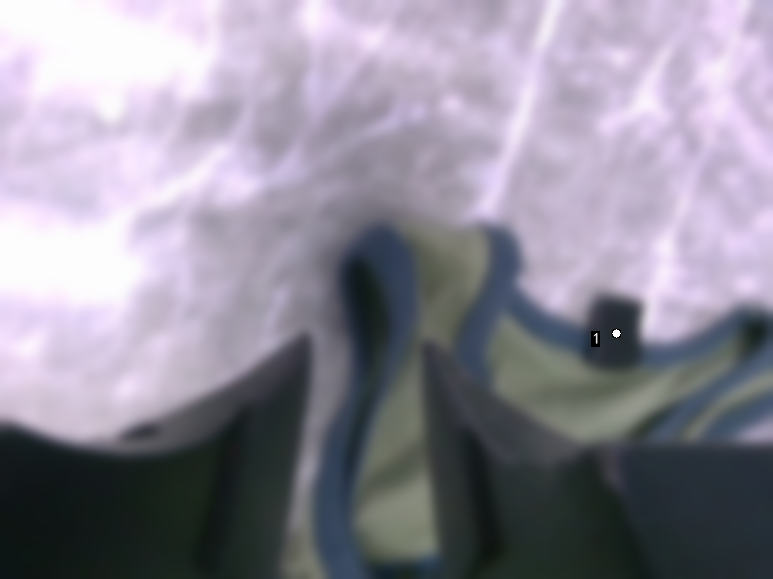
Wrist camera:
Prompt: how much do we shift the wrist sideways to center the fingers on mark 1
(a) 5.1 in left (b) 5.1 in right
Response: b

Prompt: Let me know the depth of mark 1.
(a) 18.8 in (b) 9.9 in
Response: b

